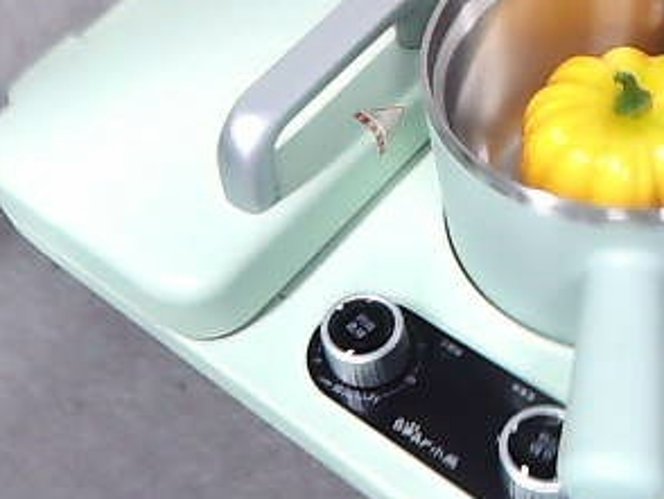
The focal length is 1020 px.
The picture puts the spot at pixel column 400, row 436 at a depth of 38.2cm.
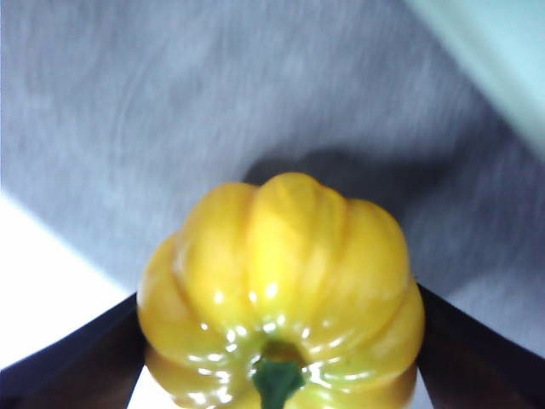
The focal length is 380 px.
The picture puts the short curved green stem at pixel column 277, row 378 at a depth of 7.8cm.
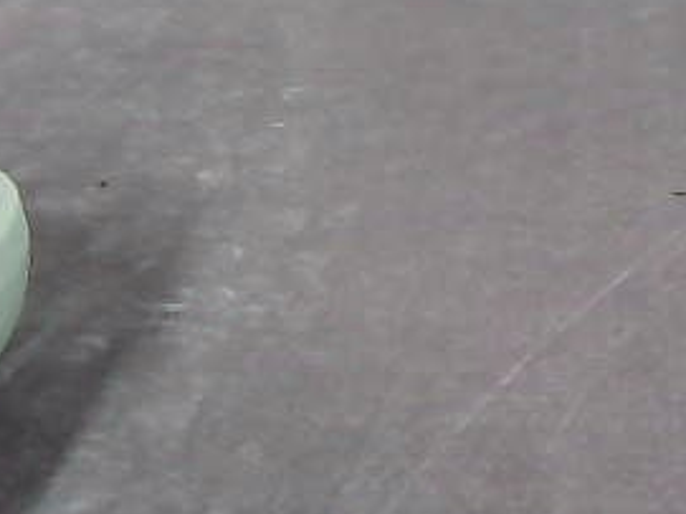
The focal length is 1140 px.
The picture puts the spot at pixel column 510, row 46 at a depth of 58.1cm.
